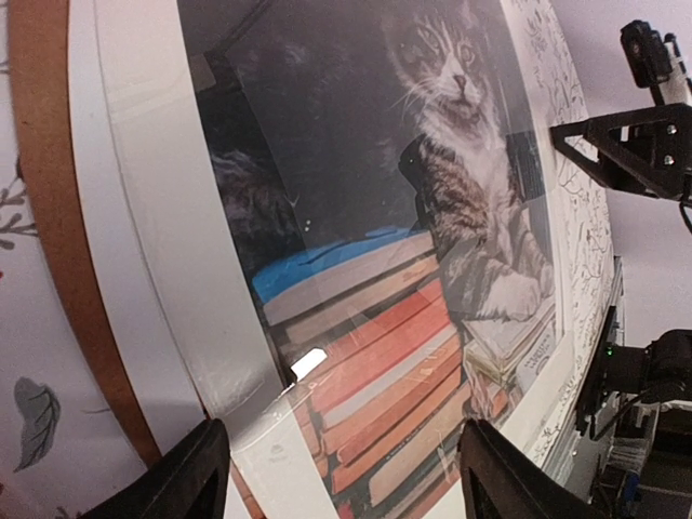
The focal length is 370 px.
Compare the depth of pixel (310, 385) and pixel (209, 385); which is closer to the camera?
That would be pixel (209, 385).
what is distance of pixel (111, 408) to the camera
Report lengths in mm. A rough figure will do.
That's 78 millimeters.
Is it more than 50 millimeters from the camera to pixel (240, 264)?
yes
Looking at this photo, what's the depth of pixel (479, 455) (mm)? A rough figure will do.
I'd estimate 78 millimeters.
